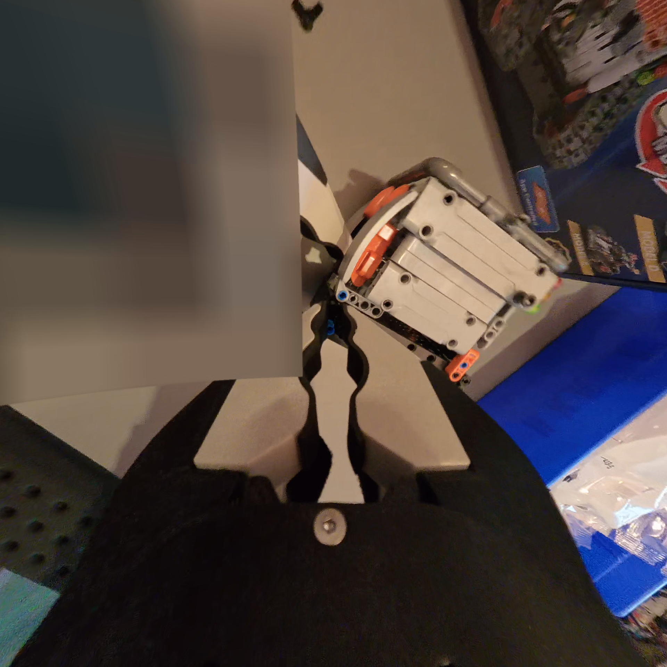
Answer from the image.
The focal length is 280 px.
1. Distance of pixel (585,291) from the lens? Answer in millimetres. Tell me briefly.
The range from the camera to pixel (585,291) is 276 mm.
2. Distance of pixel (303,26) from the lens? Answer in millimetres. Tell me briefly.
The distance from the camera to pixel (303,26) is 175 mm.
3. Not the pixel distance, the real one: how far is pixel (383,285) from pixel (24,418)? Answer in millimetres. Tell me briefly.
A straight line from pixel (383,285) to pixel (24,418) would be 276 mm long.
